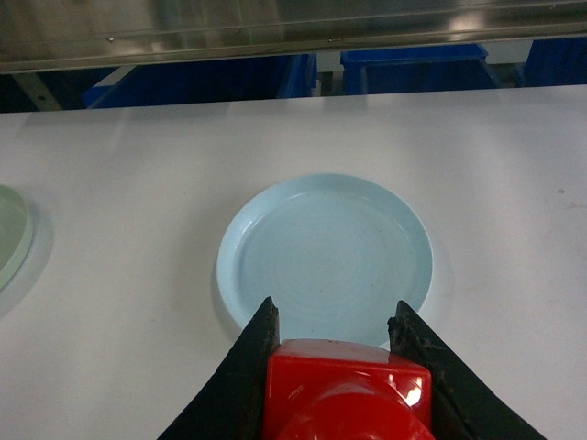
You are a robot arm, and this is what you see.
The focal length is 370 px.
Please compare the spot at pixel <109, 133> and the spot at pixel <400, 253> and say which is nearer to the camera. The spot at pixel <400, 253>.
Seen from the camera, which is farther off, the pale blue plate at <326, 252> or the red block at <348, 390>? The pale blue plate.
Find the distance between the red block at <348, 390> and the spot at pixel <109, 133>. Round it. 51 cm.
For this image, is the camera closer to the spot at pixel <191, 144> or not, when compared with the spot at pixel <95, 249>? No.
Camera-to-spot at pixel <41, 188> range? Round it. 43 cm.
Which has more distance from the camera: the spot at pixel <538, 320> or the spot at pixel <95, 62>? The spot at pixel <95, 62>.
How far off is the spot at pixel <538, 320> from the pale blue plate at <326, 252>? Round it. 17 cm.
